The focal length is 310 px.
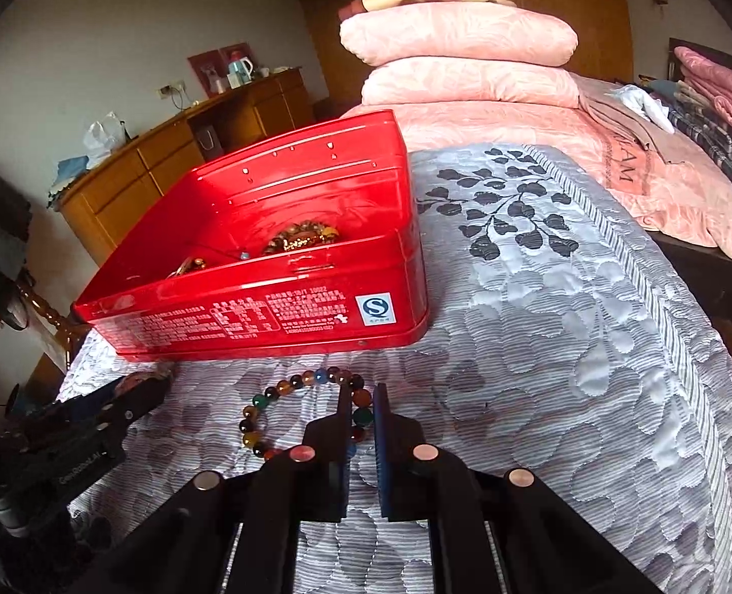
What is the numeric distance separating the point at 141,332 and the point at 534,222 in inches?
11.29

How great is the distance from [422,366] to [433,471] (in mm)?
83

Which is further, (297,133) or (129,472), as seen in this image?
(297,133)

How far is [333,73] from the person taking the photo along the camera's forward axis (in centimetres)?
319.8

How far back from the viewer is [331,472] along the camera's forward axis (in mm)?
68

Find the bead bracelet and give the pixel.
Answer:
(306, 409)

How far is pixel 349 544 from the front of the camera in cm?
9.4

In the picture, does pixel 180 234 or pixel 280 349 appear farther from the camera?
pixel 180 234

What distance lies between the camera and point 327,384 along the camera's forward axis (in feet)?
0.496

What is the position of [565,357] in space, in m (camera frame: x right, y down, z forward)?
(0.099, 0.029, 0.129)

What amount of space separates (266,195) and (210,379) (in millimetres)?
236

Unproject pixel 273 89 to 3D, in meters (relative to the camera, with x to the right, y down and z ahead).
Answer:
(-0.726, -1.668, 1.995)

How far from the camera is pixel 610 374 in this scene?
0.114 meters

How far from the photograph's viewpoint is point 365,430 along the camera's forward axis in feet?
0.422

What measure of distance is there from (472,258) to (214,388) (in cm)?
17.9

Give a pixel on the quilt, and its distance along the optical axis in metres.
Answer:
(564, 349), 0.132 metres

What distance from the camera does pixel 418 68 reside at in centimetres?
67.3

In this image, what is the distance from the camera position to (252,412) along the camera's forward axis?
0.145 meters

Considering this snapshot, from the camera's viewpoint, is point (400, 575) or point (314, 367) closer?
point (400, 575)
